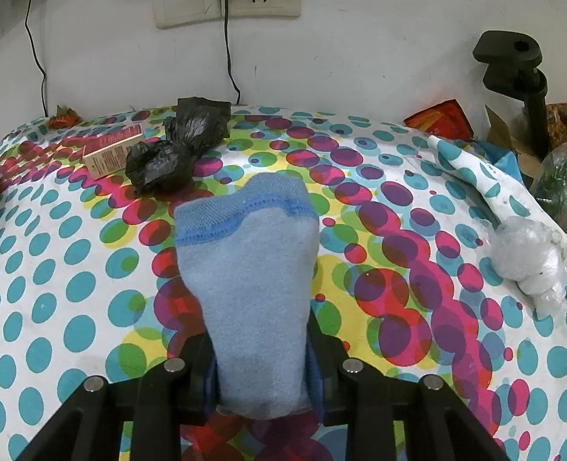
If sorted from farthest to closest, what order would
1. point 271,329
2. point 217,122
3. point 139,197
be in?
point 217,122 > point 139,197 > point 271,329

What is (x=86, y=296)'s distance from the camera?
13.0 centimetres

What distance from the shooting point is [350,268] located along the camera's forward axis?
0.15 m

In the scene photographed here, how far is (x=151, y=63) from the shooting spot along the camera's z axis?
27.0 cm

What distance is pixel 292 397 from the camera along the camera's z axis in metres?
0.07

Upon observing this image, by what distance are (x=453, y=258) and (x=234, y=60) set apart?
0.30 m

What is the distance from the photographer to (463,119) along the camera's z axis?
259 mm

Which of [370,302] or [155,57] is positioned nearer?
[370,302]

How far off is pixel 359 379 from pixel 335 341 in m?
0.02

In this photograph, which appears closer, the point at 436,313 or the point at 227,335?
the point at 227,335

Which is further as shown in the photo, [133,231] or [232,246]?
[133,231]

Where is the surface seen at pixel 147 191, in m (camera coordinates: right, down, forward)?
(-0.110, -0.032, 0.197)

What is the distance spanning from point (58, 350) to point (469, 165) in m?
0.32

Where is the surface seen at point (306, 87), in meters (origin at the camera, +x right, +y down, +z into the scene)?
(0.030, -0.169, 0.285)

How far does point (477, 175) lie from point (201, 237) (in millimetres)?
215

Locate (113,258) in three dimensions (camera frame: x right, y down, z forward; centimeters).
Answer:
(-11.1, 1.8, 15.1)

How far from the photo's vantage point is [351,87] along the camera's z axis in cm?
27.5

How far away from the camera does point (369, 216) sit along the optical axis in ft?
0.59

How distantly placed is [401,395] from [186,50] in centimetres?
36.6

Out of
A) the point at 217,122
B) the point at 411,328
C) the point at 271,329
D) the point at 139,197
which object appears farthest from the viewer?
the point at 217,122

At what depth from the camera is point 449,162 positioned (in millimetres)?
202

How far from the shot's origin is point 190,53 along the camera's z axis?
262 millimetres

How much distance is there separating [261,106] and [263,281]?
278mm
